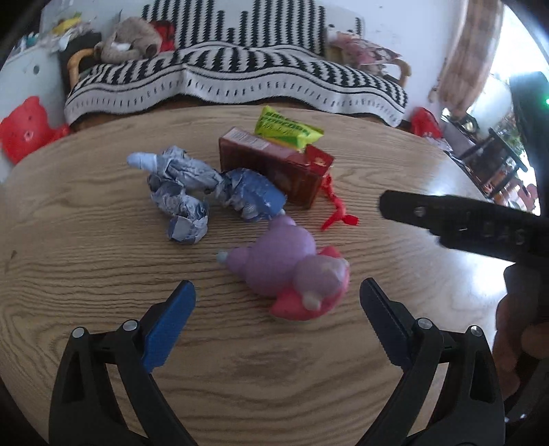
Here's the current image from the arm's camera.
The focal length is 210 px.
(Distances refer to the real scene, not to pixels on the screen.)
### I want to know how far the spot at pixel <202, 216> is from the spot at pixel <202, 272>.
4.1 cm.

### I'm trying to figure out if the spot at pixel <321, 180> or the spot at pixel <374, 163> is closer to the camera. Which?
The spot at pixel <321, 180>.

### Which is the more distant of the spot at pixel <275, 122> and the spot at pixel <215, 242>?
The spot at pixel <275, 122>.

